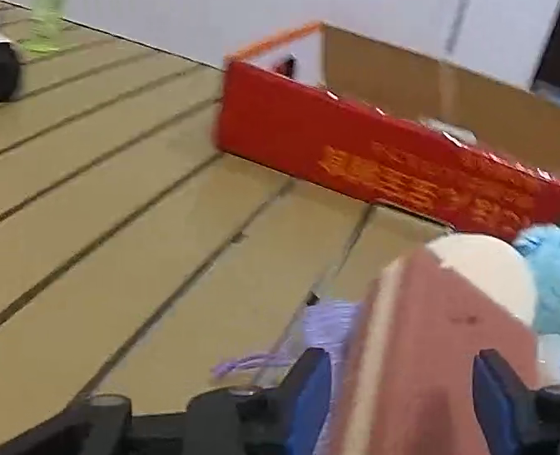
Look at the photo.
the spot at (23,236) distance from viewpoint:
33 cm
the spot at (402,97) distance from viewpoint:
62 cm
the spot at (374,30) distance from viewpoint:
161 cm
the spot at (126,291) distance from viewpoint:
31 cm
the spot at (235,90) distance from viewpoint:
44 cm
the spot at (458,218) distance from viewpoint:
42 cm
